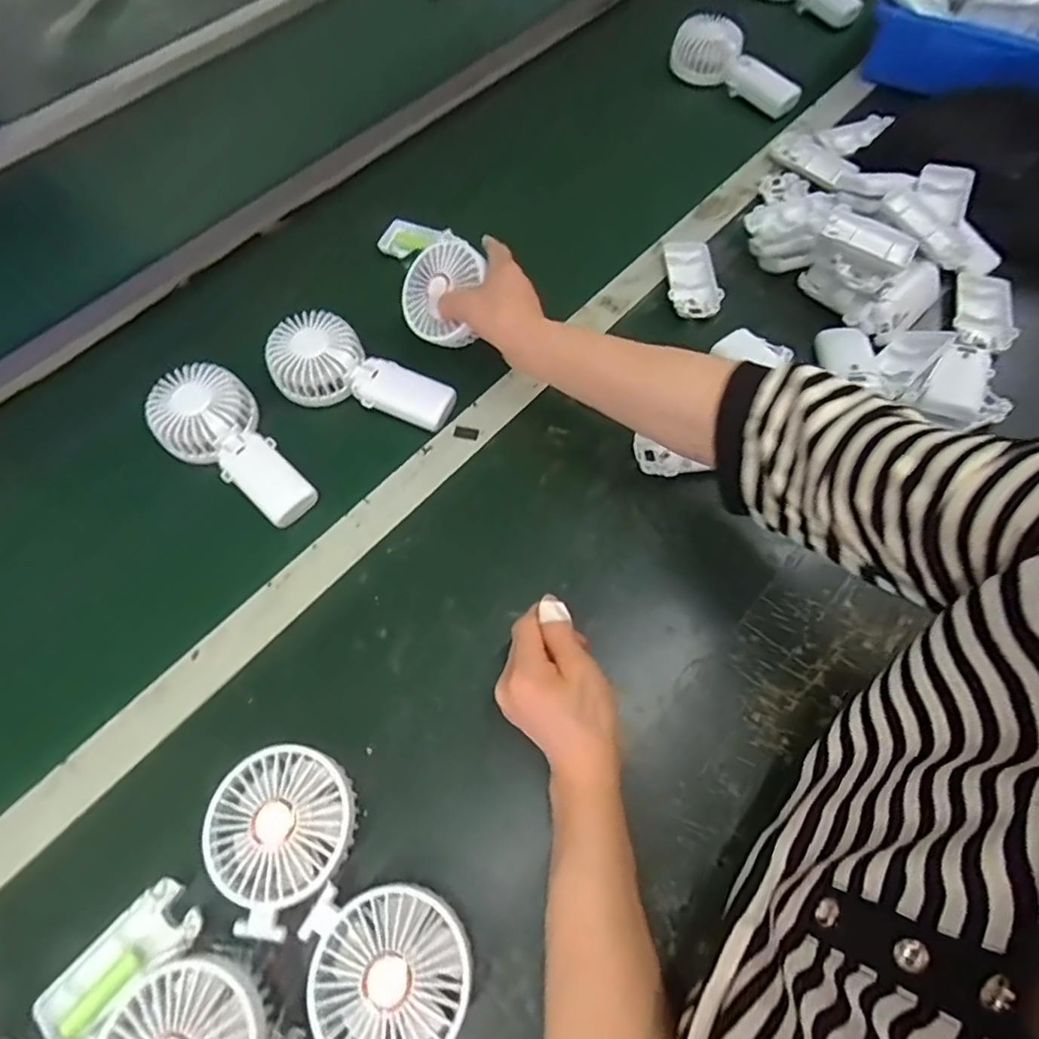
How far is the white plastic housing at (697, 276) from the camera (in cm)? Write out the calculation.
Edges: (693, 241), (693, 319)
True size ≈ 7.9 cm
Apparent size = 319 − 241 = 78 px
Focal length ≈ 600 px
Distance = focal length × true size / apparent size = 600 × 7.9 / 78 = 60.8 cm
